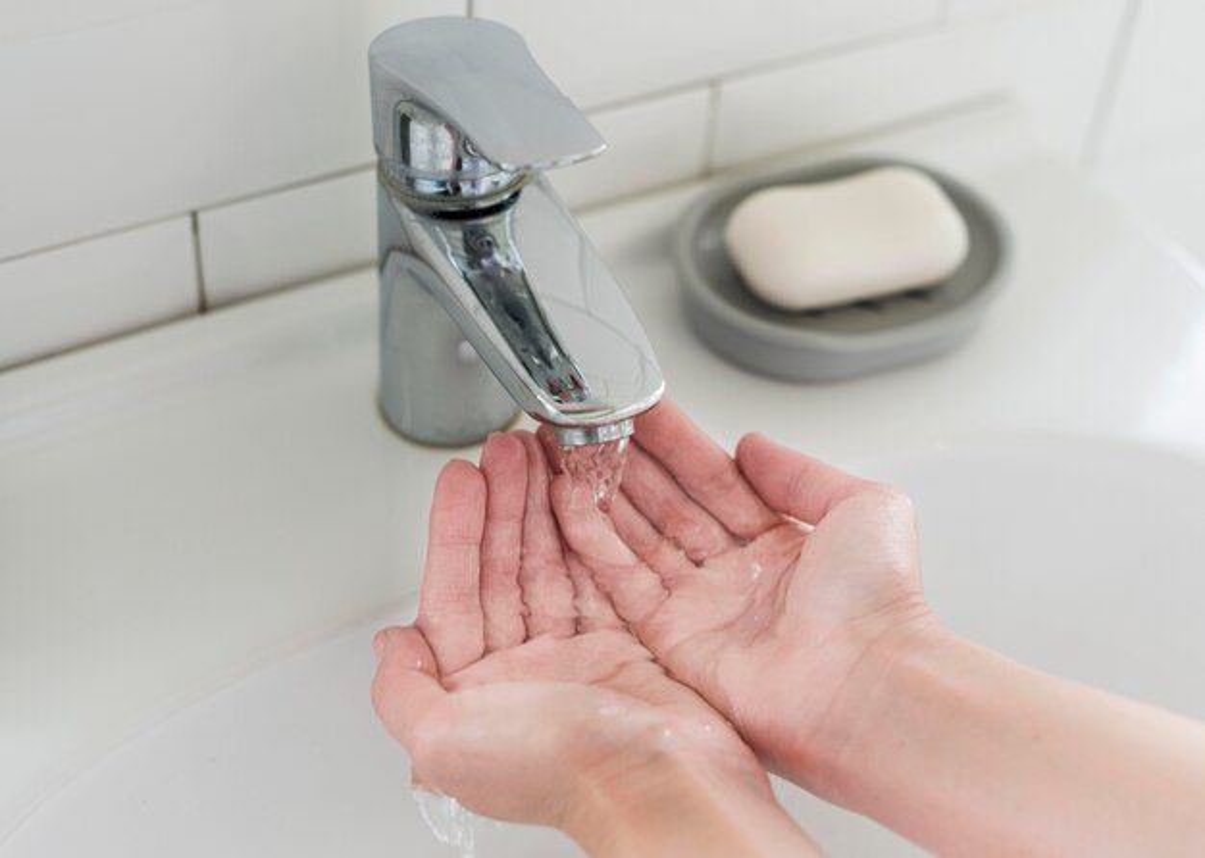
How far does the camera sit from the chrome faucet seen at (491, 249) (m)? 0.895 m
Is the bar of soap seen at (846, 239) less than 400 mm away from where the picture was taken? nope
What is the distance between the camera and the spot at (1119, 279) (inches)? 42.3 in
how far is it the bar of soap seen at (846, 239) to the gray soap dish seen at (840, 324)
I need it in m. 0.033 m
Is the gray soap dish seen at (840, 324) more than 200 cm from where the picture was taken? nope
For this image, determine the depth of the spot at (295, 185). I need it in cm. 97.6 cm
